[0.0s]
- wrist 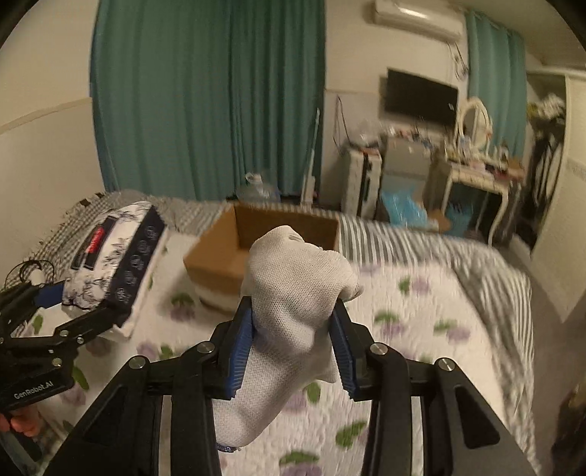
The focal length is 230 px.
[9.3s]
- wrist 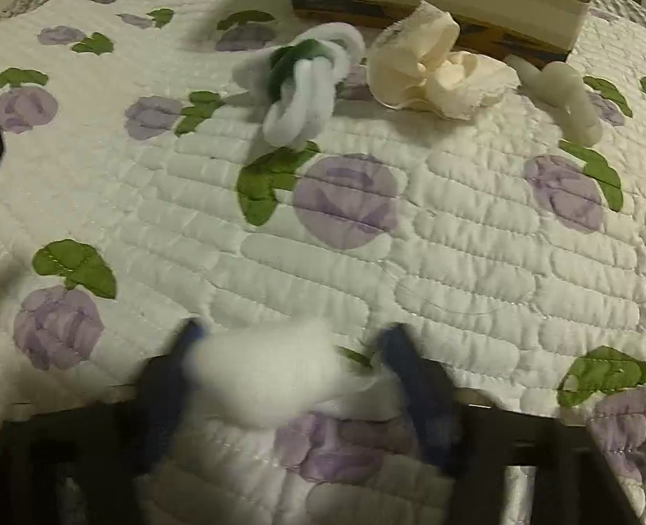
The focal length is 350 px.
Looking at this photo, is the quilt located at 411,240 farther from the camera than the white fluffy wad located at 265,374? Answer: Yes.
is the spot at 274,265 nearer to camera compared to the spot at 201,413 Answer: No.
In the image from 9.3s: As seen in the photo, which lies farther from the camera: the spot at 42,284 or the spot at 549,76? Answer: The spot at 549,76.
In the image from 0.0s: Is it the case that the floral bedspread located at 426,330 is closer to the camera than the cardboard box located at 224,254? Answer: Yes.
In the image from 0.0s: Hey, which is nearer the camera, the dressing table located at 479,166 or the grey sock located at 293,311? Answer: The grey sock.
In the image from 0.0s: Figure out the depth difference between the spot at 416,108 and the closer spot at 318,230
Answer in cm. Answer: ~121 cm.
